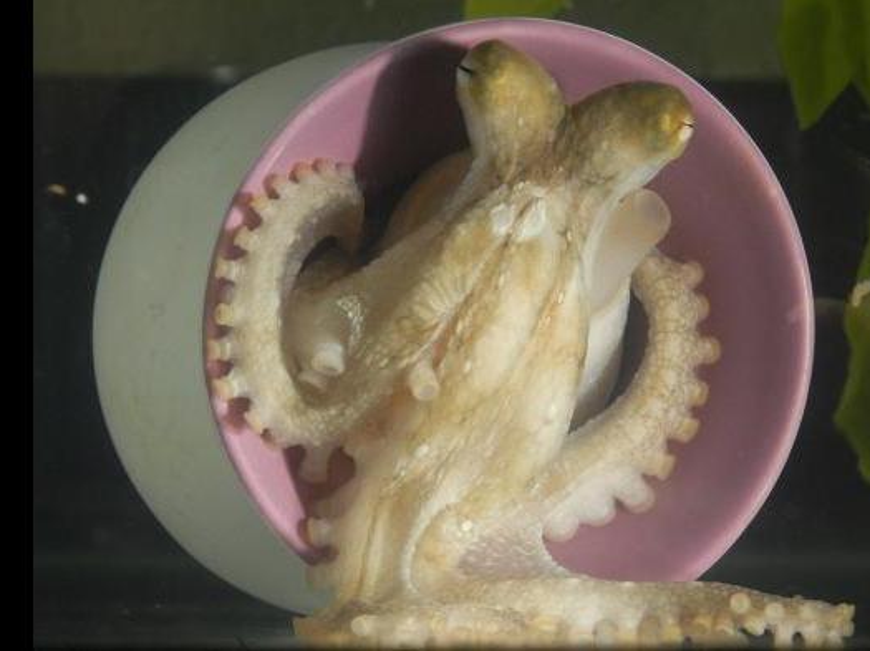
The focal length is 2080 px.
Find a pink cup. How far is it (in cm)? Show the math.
Position in the image: (703, 227)
Endpoints: (350, 68), (787, 451)
Span in the image = √((787 − 350)² + (451 − 68)²) = 581 px
Actual span ≈ 7.9 cm
Distance = focal length × actual span / span in the image = 2080 × 7.9 / 581 = 28.3 cm
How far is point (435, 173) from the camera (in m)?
0.285
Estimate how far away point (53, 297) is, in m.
0.339
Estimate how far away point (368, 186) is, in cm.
28.5
